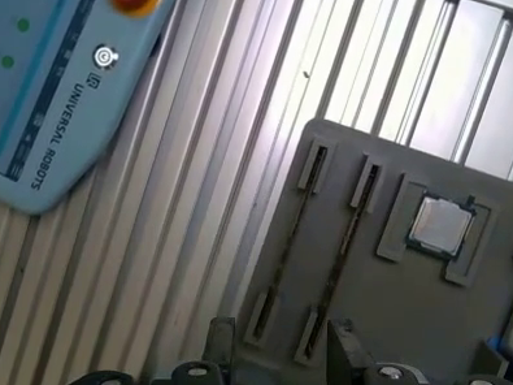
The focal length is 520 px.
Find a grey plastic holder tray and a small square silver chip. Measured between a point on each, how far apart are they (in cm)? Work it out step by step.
Grey plastic holder tray: at (434, 311), depth ≈ 34.6 cm
Small square silver chip: at (439, 225), depth ≈ 33.3 cm
Difference across the image ≈ 5.9 cm
Depth difference = 34.6 − 33.3 = 1.3 cm
Distance = √(difference across the image² + depth difference²) = √(5.9² + 1.3²) = 6.0 cm
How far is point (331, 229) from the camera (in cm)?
34.9
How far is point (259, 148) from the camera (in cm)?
36.2
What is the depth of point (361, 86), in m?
0.352
